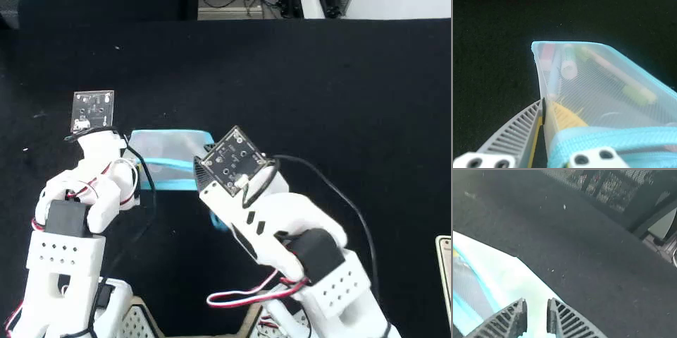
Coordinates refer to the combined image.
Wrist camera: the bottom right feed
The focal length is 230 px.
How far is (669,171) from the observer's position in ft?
1.349

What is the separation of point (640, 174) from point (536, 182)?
7.90 inches

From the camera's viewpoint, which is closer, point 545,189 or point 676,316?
point 676,316

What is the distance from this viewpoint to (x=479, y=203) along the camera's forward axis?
1.318 feet

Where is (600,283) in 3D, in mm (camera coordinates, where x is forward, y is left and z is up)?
(375, -56, -48)

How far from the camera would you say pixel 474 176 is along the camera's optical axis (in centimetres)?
44.0

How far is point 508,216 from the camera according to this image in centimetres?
40.3

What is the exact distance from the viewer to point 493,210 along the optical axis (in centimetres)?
40.1

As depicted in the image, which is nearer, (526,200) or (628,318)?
(628,318)

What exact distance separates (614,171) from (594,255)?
18.3cm

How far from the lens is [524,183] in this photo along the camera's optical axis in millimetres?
472

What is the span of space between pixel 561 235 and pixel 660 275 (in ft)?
0.623

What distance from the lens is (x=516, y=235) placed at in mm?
383

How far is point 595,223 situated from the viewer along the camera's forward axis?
0.463m

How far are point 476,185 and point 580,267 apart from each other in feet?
0.808

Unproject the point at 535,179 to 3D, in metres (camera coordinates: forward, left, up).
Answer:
(0.491, 0.062, 0.156)

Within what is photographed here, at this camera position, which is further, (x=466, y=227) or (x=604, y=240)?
(x=604, y=240)
